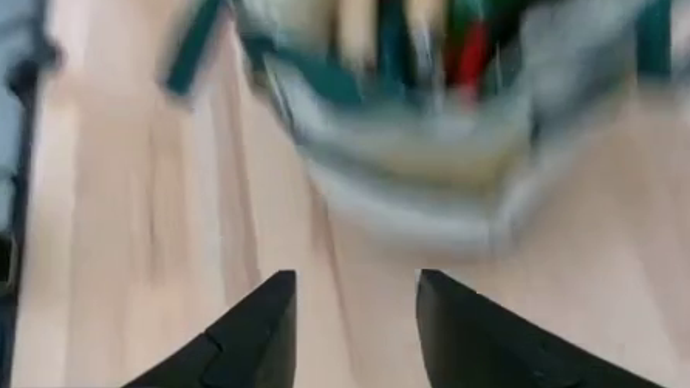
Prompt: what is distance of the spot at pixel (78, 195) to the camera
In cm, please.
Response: 35.0

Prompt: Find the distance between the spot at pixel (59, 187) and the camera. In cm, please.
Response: 35.9

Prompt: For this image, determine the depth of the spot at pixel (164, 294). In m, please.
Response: 0.300

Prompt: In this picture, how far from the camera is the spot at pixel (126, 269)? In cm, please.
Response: 31.5

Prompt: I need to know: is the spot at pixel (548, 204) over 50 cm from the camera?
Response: No

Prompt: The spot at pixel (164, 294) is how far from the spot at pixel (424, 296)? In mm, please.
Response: 239

